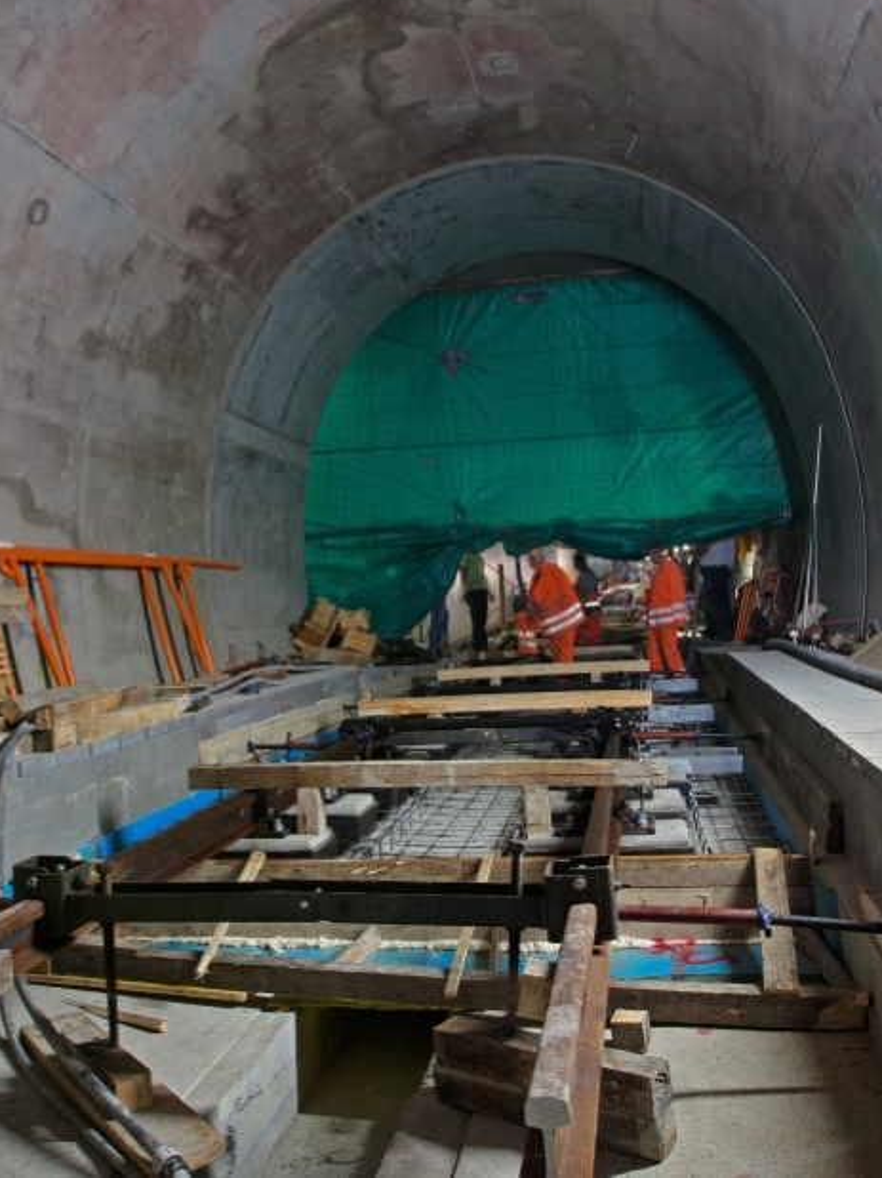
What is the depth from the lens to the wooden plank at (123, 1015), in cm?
351.6
